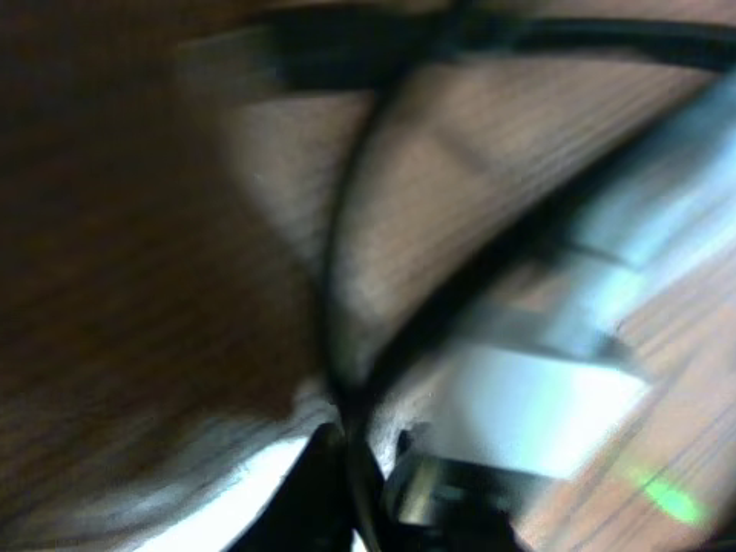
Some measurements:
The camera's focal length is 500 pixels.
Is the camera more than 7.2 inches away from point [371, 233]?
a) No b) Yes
a)
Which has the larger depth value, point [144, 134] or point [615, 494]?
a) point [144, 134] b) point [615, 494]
b)
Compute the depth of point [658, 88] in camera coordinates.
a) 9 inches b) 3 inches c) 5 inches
c)
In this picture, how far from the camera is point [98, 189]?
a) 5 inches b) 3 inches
b)
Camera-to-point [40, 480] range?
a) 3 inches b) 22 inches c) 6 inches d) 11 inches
a)
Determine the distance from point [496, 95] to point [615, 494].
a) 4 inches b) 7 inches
b)
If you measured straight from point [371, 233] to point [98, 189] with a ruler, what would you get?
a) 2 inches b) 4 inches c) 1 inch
a)
